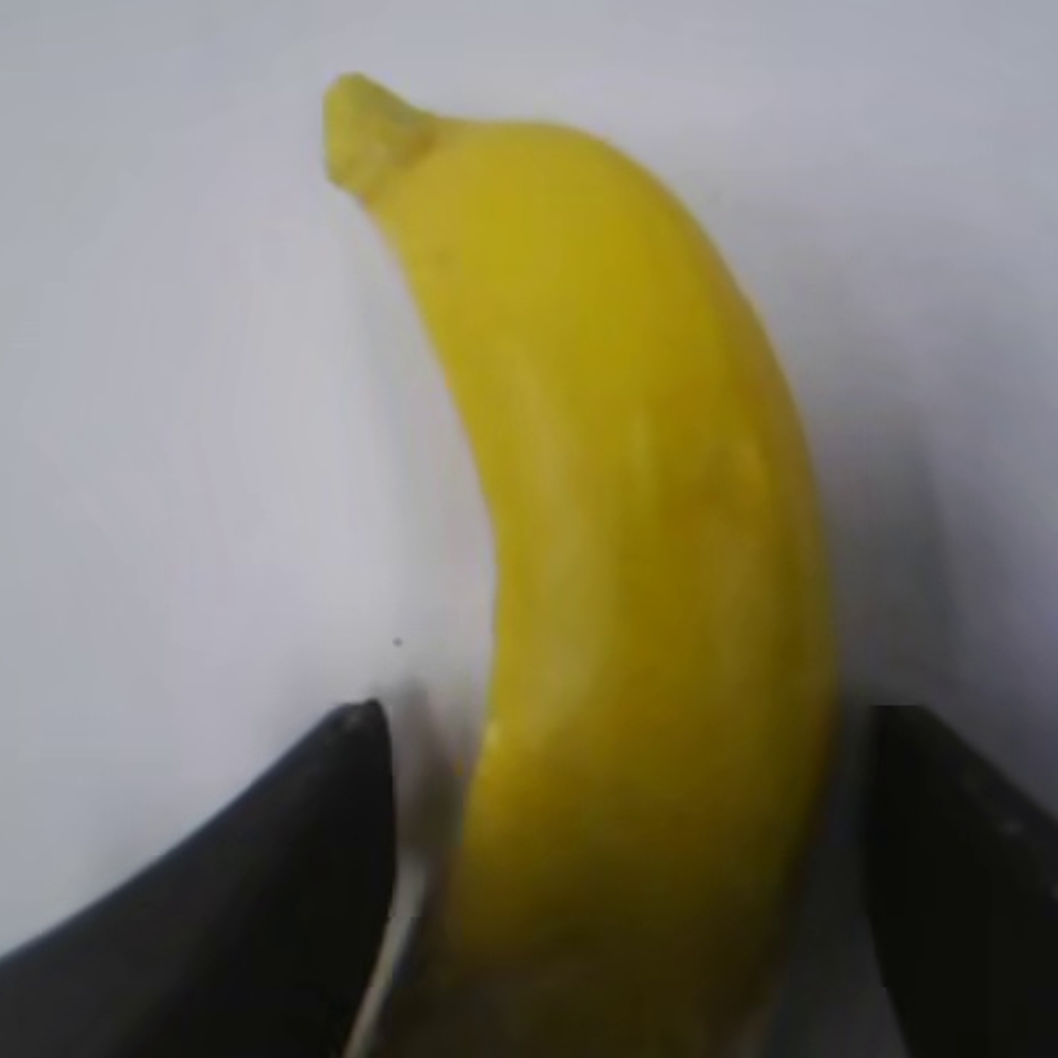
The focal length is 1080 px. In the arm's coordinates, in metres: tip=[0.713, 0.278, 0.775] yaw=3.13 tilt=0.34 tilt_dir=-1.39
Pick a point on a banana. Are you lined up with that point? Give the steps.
Banana: pixel (640, 596)
Spot straight below the gripper: (631, 790)
Offset right in the picture: about 0.002 m
Offset up in the picture: about 0.025 m
Picture right, in the arm's axes = (cos(yaw), sin(yaw)) = (cos(3.13), sin(3.13)) = (-1.000, 0.012)
Picture up, in the arm's axes = (-sin(yaw), cos(yaw)) = (-0.012, -1.000)
Move = offset right * picture right + offset up * picture up = 0.002 * (-1.000, 0.012) + 0.025 * (-0.012, -1.000) = (-0.002, -0.025) m
Goal = tip + move = (0.713, 0.278) + (-0.002, -0.025) = (0.711, 0.253) m
Length of the move = sqrt((-0.002)^2 + (-0.025)^2) = 0.025 m
Lined up (within 0.02 m)? 0.025 >= 0.02, so no
